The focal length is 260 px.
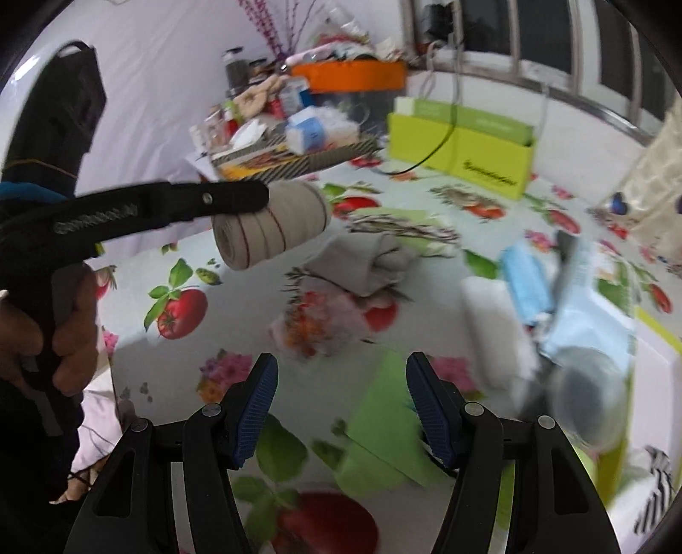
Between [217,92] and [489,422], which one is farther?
[217,92]

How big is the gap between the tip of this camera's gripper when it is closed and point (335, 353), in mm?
72

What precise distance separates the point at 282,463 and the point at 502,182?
465 mm

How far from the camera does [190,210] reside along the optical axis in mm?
100

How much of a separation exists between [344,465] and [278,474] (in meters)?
0.045

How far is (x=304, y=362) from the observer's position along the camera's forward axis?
19.6cm

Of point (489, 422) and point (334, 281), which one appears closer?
point (489, 422)

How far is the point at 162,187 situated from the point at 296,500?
18.3 centimetres

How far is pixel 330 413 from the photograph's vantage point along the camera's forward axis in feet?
0.548

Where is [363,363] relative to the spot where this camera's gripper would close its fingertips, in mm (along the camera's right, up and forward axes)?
(17, -19, 62)

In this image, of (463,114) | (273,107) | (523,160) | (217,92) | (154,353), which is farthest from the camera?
(217,92)

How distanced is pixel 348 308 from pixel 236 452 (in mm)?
153

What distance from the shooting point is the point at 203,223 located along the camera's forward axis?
3.338ft

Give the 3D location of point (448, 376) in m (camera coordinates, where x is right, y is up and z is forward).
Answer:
(0.080, -0.064, 0.176)

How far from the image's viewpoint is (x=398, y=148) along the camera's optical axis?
448 millimetres

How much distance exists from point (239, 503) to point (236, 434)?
11.7 centimetres

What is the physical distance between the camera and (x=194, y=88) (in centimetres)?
65.6

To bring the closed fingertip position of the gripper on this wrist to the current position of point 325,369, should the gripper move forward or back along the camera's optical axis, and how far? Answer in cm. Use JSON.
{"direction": "forward", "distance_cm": 6.2}

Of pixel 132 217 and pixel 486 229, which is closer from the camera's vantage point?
pixel 132 217

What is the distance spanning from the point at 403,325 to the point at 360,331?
41mm

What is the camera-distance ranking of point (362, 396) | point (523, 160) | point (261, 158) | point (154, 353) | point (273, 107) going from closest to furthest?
1. point (362, 396)
2. point (154, 353)
3. point (523, 160)
4. point (261, 158)
5. point (273, 107)

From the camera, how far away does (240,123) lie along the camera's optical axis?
62.5 cm

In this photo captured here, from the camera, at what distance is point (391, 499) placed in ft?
0.400

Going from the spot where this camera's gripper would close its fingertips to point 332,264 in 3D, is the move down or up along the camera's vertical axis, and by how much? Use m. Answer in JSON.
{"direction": "up", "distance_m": 0.058}

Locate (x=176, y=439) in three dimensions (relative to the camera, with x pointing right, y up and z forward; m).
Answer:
(-0.053, -0.048, 0.062)

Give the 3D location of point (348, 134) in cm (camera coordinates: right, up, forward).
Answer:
(1.8, 33.8, 49.8)

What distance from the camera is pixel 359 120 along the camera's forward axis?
0.553 metres
